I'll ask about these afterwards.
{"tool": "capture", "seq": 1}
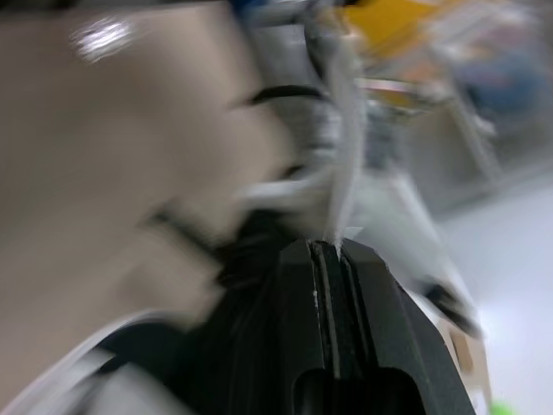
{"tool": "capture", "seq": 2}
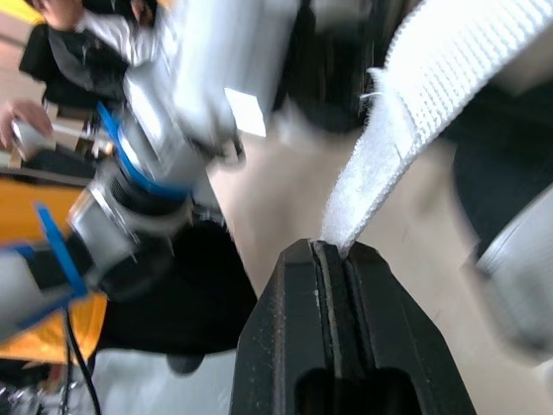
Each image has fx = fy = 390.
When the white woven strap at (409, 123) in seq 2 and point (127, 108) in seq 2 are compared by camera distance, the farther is point (127, 108) in seq 2.
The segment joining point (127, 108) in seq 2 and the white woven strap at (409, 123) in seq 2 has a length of 0.215 metres.
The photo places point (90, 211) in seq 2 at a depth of 0.282 metres.
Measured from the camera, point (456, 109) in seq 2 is 0.063 metres away.
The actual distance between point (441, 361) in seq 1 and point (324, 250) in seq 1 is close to 0.030 metres.
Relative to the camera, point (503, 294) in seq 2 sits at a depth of 0.158 metres.
